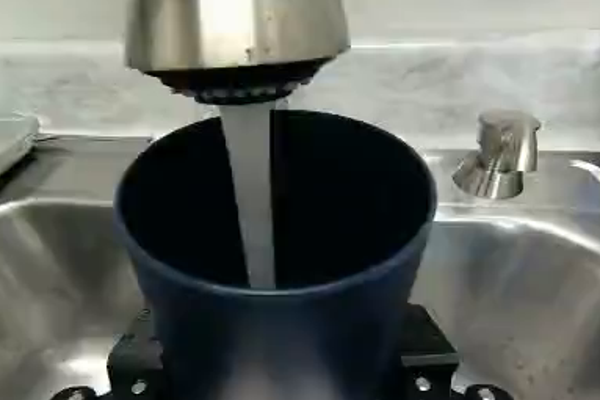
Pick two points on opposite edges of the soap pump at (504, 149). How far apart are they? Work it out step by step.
Actual size ≈ 6.7 cm
Edges: (482, 196), (522, 112)
Size in pixels = √((522 − 482)² + (196 − 112)²) = 93 px
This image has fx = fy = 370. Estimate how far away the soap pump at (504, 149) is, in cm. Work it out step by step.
Depth = focal length × actual size ÷ size in pixels = 370 × 6.7 ÷ 93 = 26.7 cm
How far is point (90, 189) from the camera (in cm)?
34.0
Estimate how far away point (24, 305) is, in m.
0.363
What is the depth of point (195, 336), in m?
0.080
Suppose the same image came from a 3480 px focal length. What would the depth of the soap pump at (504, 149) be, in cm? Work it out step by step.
Depth = focal length × actual size ÷ size in pixels = 3480 × 6.7 ÷ 93 = 250.7 cm
